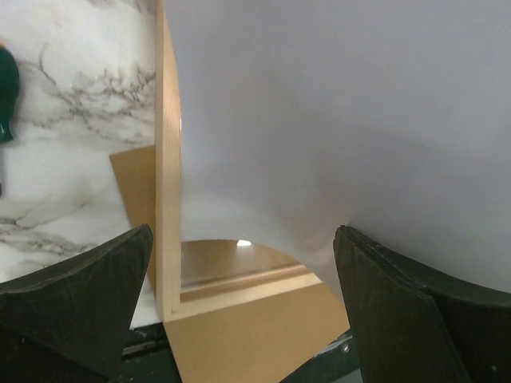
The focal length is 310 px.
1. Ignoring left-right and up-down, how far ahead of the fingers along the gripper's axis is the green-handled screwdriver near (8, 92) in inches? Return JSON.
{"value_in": 3.5}
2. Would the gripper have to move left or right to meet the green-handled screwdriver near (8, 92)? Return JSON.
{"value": "left"}
